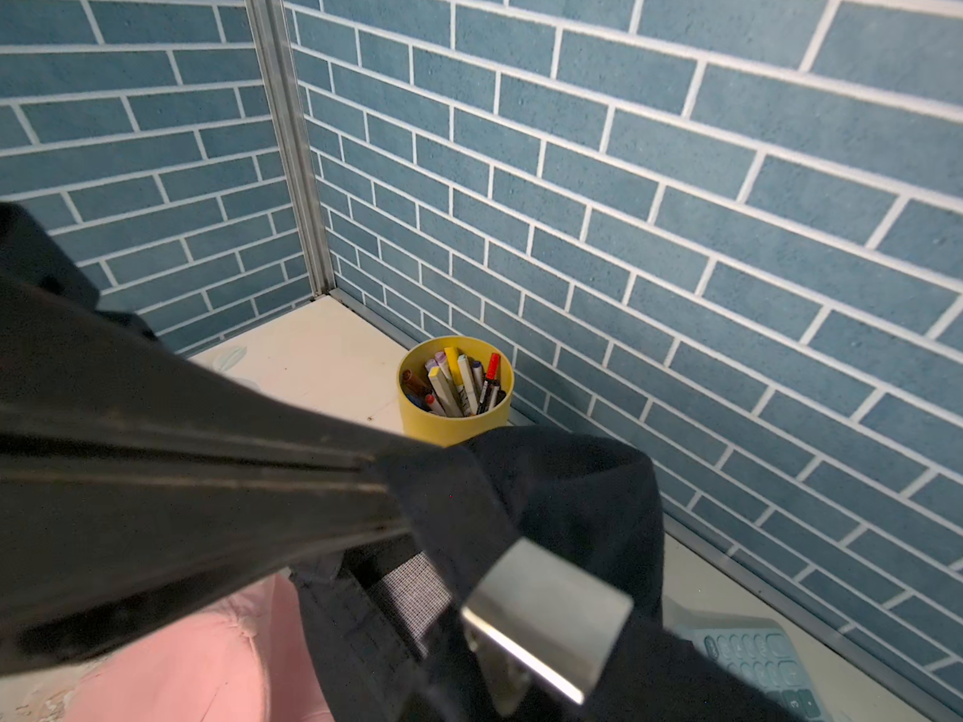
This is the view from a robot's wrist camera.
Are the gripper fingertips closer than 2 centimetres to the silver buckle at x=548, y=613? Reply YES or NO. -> NO
